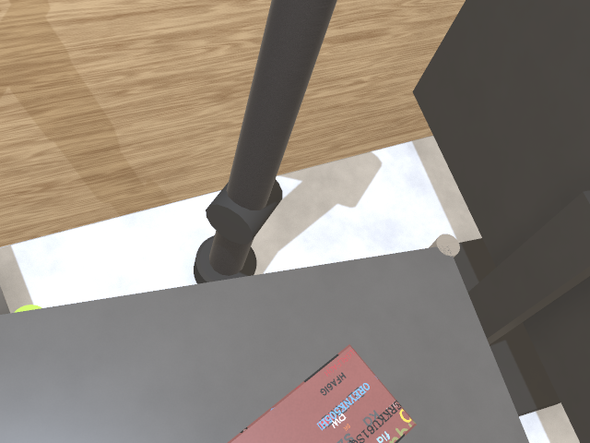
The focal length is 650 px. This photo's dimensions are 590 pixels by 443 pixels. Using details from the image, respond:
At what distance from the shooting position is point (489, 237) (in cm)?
73.2

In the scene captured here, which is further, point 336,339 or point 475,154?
point 475,154

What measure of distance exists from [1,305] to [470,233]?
1.884 ft

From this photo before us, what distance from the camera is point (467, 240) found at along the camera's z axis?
856 mm

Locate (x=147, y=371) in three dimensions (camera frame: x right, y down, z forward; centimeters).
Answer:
(-9.3, 9.4, 41.1)

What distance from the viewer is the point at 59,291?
0.698 m

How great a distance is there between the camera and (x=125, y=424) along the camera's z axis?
39.3cm

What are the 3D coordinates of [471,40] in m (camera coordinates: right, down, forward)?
(0.191, -0.195, 0.706)

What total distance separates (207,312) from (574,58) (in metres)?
0.392

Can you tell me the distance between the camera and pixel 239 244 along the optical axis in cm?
65.0

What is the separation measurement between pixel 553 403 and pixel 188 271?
0.447m

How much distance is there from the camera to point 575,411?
646mm

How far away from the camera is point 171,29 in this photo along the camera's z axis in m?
0.886

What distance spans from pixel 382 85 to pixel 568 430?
719 mm

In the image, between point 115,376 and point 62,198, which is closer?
point 115,376

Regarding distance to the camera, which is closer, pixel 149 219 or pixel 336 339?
pixel 336 339

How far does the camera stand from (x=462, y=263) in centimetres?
82.3

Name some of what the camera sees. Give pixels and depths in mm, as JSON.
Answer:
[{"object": "monitor", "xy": [518, 179], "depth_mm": 671}]
